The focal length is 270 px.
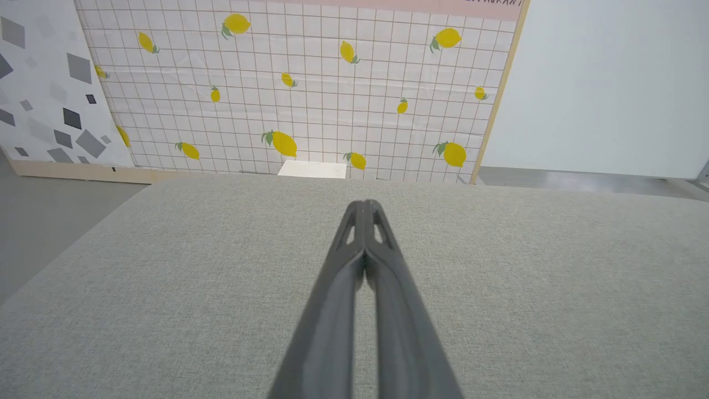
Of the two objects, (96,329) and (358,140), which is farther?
(358,140)

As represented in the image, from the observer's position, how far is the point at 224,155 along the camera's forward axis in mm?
973

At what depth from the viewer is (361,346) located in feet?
0.703

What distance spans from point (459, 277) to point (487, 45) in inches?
29.35

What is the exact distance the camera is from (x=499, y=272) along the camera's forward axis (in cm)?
28.1

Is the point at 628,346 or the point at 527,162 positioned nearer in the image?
the point at 628,346

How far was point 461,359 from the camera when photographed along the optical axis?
20.7cm

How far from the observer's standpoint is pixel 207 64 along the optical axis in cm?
80.4

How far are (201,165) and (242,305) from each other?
90.1 cm

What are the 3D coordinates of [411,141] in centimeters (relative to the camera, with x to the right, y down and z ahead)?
(20.0, -16.4, 91.4)

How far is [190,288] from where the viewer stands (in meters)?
0.260

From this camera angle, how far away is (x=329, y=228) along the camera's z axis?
33.8 centimetres

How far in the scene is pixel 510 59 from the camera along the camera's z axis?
2.530 ft

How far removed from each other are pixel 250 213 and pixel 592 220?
1.551 feet

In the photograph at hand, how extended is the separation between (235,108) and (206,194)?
56.2 centimetres

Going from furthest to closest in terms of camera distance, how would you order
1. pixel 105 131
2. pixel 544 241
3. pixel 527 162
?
pixel 527 162, pixel 105 131, pixel 544 241

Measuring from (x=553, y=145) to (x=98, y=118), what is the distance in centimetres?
168.8

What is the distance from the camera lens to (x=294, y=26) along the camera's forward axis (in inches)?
29.36

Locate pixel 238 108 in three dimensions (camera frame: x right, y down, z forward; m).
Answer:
(-0.367, -0.261, 0.876)

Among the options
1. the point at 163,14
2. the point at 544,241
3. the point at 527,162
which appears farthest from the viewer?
the point at 527,162

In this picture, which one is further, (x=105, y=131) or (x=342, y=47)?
(x=105, y=131)

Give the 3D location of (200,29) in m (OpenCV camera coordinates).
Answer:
(-0.425, -0.452, 0.752)

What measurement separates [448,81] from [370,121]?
26.4cm
